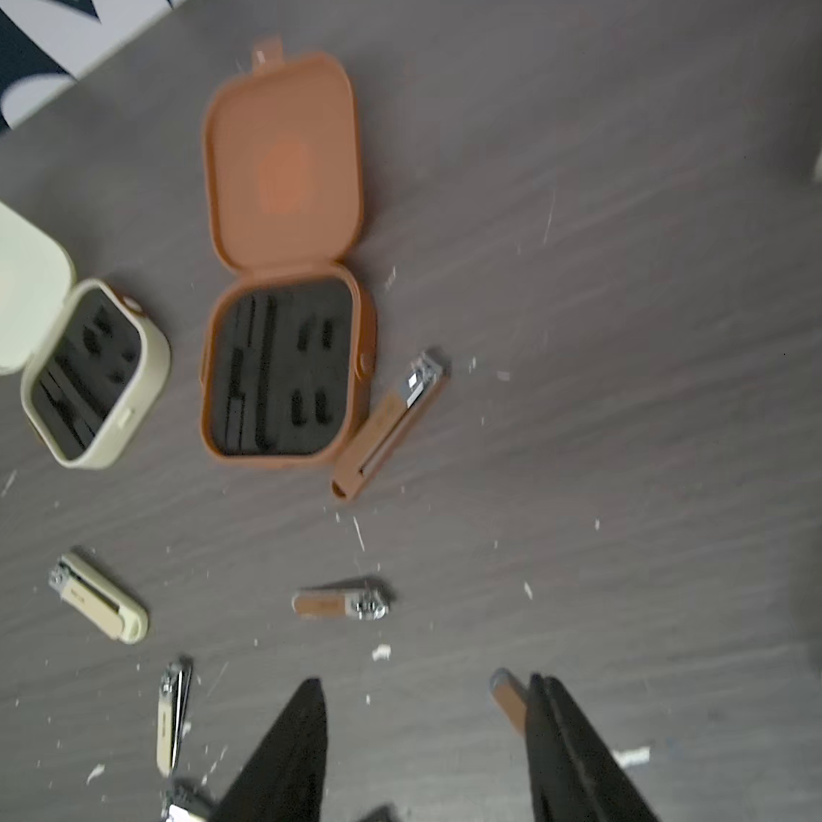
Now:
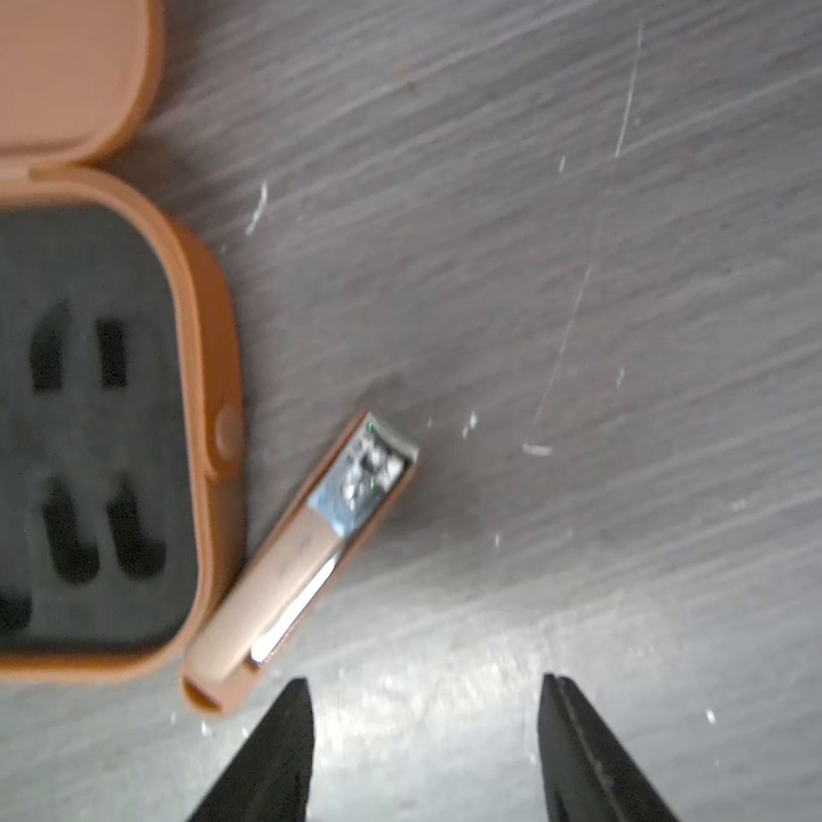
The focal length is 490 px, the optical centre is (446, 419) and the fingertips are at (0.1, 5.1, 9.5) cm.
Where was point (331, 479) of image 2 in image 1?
[404, 379]
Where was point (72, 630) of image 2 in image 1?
[291, 446]
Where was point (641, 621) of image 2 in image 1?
[553, 466]
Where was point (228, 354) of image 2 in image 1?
[370, 332]
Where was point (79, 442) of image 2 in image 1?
[308, 370]
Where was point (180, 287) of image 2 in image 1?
[356, 302]
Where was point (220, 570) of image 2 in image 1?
[354, 421]
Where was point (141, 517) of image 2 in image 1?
[326, 401]
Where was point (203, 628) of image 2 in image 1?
[343, 448]
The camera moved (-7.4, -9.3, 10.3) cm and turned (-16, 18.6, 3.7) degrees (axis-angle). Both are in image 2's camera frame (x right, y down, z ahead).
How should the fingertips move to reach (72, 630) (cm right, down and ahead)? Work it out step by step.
In image 1: (291, 446)
Lens distortion: small
With the camera's turn undone = (291, 446) rotated by (16, -18.6, -3.7) degrees = (78, 316)
Disparity in y = 316 − 630 = -314 px
Pixels from centre = 316 − 419 = -103 px
Depth = (focal length × move down − pixels from centre × move ahead) ÷ disparity = (490 × (-9.3) − (-103) × 10.3) ÷ (-314) = (-4557 − (-1060.9)) ÷ (-314) = -3496.1 ÷ (-314) = 11.1 cm
Right of the camera ≈ -8.5 cm
Down from the camera ≈ 4.5 cm
Offset = (right, down, depth) − fingertips = (-8.5, 4.5, 11.1) − (0.1, 5.1, 9.5) = (-8.6, -0.6, 1.6) cm
If I closed now, would that point be between the fingertips? no
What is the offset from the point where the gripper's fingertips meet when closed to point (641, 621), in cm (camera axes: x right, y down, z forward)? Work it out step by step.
In image 1: (553, 466)
Lens distortion: small
With the camera's turn undone = (553, 466) rotated by (16, -18.6, -3.7) degrees = (390, 325)
Disparity in y = 325 − 621 = -296 px
Pixels from centre = 325 − 419 = -94 px
Depth = (focal length × move down − pixels from centre × move ahead) ÷ disparity = (490 × (-9.3) − (-94) × 10.3) ÷ (-296) = (-4557 − (-968.2)) ÷ (-296) = -3588.8 ÷ (-296) = 12.1 cm
Right of the camera ≈ 4.8 cm
Down from the camera ≈ 4.7 cm
Offset = (right, down, depth) − fingertips = (4.8, 4.7, 12.1) − (0.1, 5.1, 9.5) = (4.7, -0.4, 2.6) cm
If I closed now, would that point be between the fingertips? no
